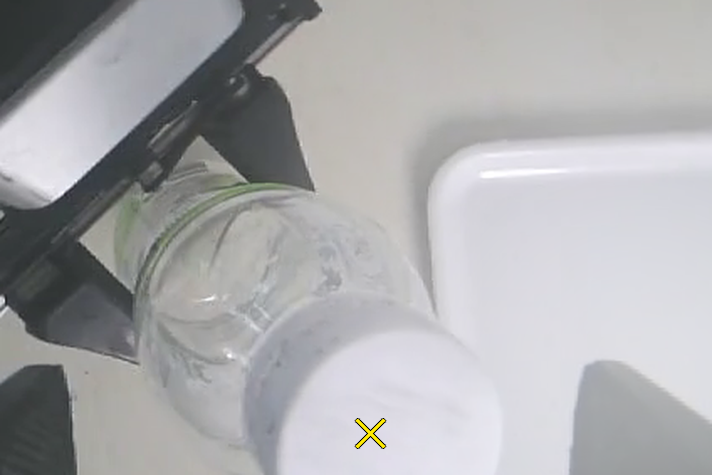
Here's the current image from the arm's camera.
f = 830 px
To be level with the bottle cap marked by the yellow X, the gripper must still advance 0.5 cm.
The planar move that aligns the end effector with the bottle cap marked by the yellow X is 0.7 cm to the right and 0.5 cm down.
